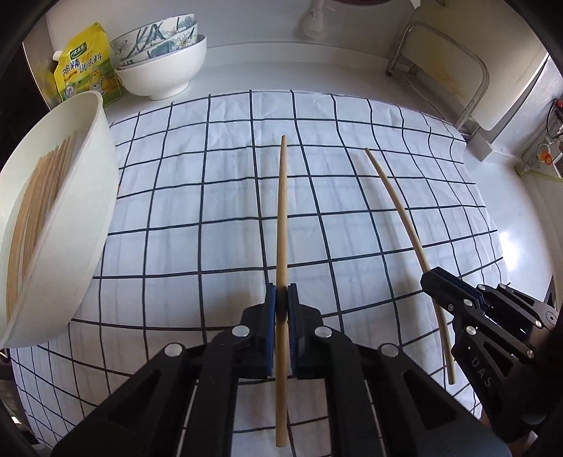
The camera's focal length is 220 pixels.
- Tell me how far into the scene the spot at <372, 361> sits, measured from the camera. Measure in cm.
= 6.6
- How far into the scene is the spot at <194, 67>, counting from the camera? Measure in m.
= 0.203
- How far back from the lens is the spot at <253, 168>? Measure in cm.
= 18.3
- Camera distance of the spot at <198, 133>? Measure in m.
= 0.192
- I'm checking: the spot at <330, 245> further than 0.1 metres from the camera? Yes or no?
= Yes.
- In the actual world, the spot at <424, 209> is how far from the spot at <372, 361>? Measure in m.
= 0.180
